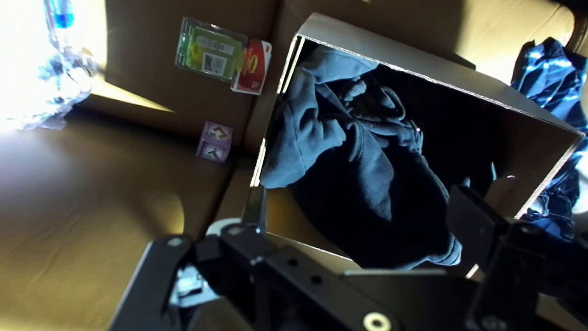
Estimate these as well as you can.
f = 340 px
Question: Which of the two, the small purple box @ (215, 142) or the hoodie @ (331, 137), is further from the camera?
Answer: The small purple box.

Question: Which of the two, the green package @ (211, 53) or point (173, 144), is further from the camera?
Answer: Point (173, 144).

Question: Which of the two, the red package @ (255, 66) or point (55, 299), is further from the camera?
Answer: The red package @ (255, 66).

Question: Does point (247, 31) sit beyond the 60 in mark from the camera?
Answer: No.

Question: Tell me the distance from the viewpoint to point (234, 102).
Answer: 74.5 cm.

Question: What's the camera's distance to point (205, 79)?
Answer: 70.6 cm.

